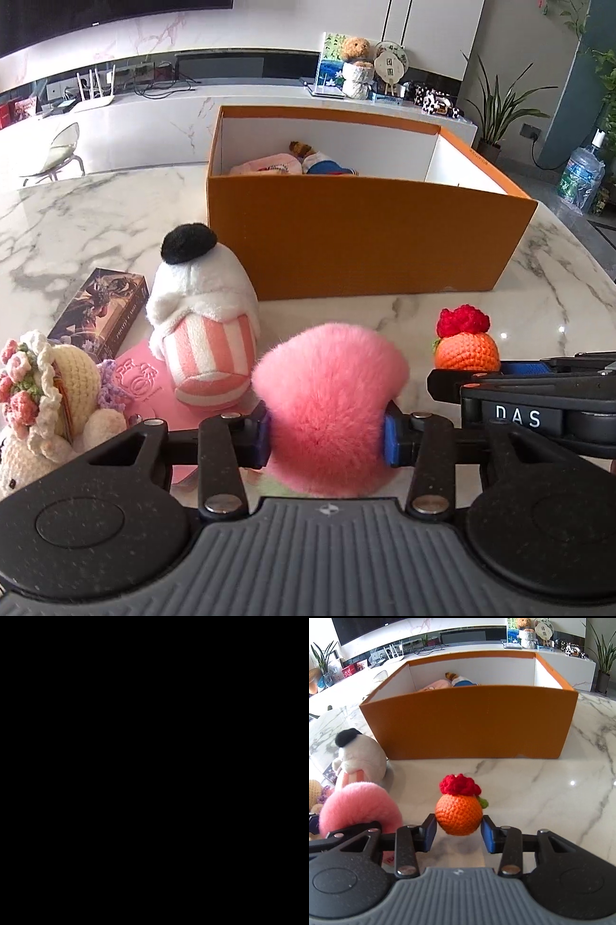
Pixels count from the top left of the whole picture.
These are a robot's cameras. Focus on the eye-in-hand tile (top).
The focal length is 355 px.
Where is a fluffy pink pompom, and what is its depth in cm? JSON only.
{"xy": [326, 393], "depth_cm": 12.1}
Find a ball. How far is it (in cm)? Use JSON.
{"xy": [467, 351], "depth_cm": 19.0}
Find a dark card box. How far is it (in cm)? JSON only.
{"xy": [102, 308], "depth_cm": 23.9}
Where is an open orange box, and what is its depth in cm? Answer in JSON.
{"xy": [374, 251], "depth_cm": 28.9}
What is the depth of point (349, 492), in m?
0.120
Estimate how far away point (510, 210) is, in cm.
28.3
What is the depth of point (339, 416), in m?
0.118
